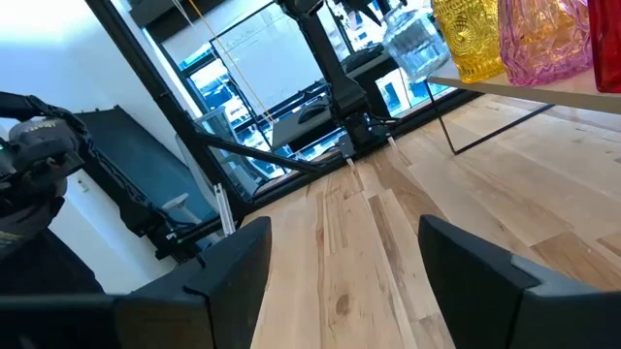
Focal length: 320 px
Hit the amber-yellow vase at (467, 17) sideways toward the farthest side edge of the frame. Which way is that, right or left? Return JSON. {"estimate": "left"}
If you covered the left half of this photo with your hand, would most of the pink vase at (546, 53) still be visible? Return JSON. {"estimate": "yes"}
Using a camera frame where z increases straight out from the lens, is the z value of the amber-yellow vase at (467, 17) larger than that of the red vase at (603, 17)? Return JSON. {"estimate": "yes"}
Which side of the gripper, from the camera's view, would an incorrect description put the pink vase at (546, 53) on, right or left? Return JSON. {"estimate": "left"}
